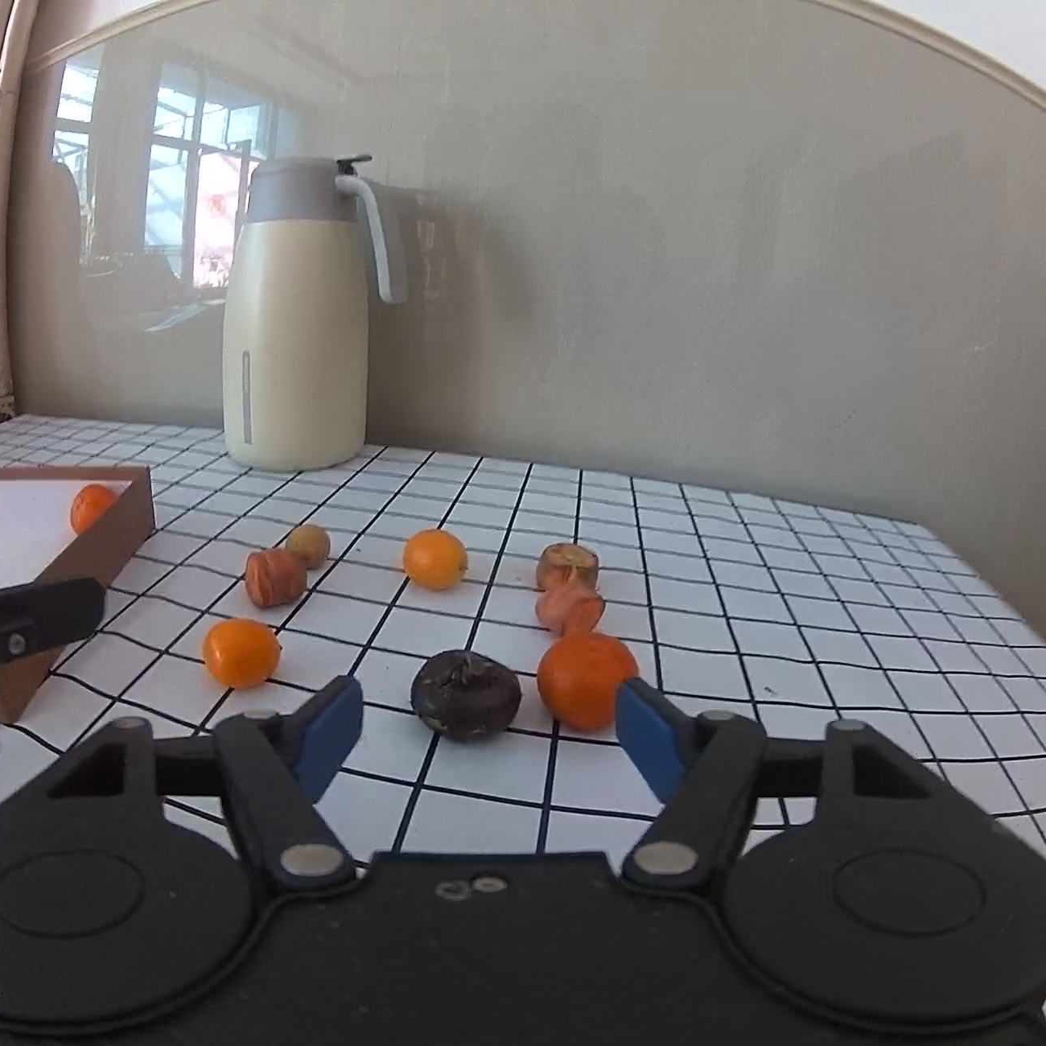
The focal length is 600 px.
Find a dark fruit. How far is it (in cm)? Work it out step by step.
Pixel: (466, 694)
Edge pixels: (416, 675), (513, 719)
Size in pixels = sqrt((513 - 416)**2 + (719 - 675)**2) = 107 px
Physical size ~ 4.2 cm
Depth = focal length * physical size / size in pixels = 600 * 4.2 / 107 = 23.6 cm
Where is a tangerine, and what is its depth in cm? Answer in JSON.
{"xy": [586, 678], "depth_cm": 22.7}
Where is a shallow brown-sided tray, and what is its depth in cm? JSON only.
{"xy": [128, 516], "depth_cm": 32.4}
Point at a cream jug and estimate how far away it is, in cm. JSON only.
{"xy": [297, 323], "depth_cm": 44.2}
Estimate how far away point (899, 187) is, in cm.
41.1
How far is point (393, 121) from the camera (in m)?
0.477
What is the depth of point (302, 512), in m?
0.419
